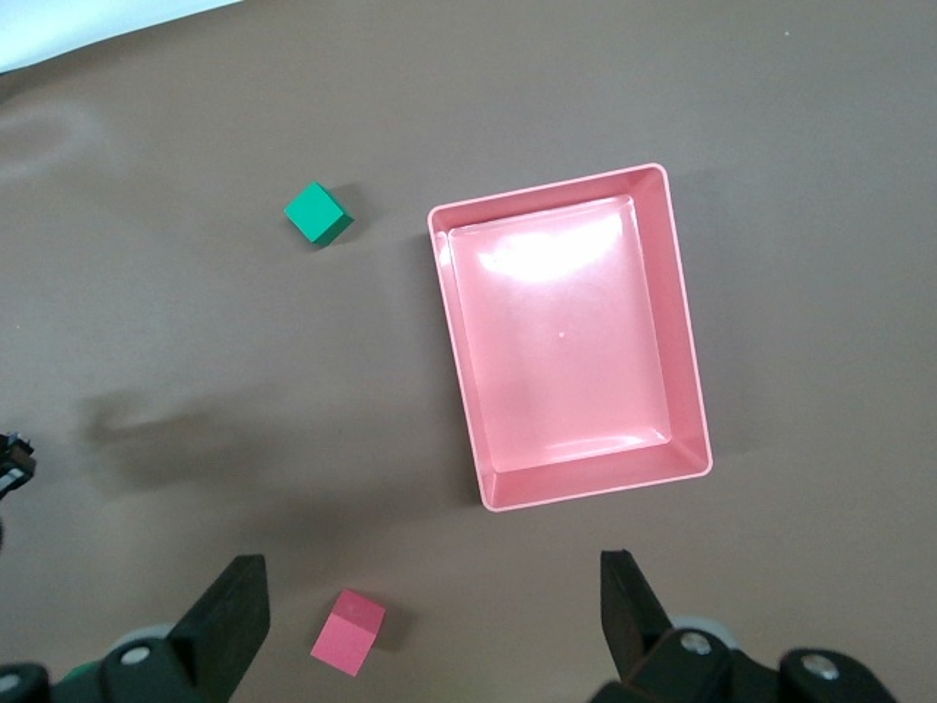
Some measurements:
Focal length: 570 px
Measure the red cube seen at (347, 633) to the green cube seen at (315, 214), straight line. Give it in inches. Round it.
About 19in.
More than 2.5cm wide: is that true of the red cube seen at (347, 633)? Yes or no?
Yes.
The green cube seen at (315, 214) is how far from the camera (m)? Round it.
About 0.62m.
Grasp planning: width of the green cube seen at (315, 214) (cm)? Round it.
About 6cm.
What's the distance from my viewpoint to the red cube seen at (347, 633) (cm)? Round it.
About 66cm.
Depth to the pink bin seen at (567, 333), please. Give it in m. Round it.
About 0.67m.
